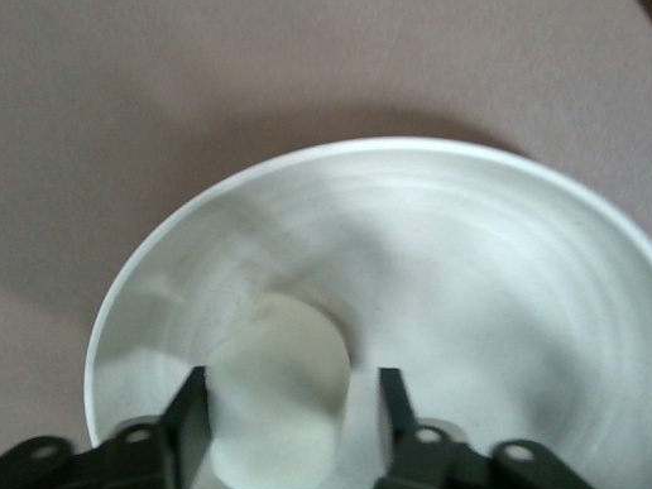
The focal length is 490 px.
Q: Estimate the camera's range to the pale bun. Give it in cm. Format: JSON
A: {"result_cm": 13.9}
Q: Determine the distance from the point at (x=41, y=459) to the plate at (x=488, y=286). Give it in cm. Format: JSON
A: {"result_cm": 13.2}
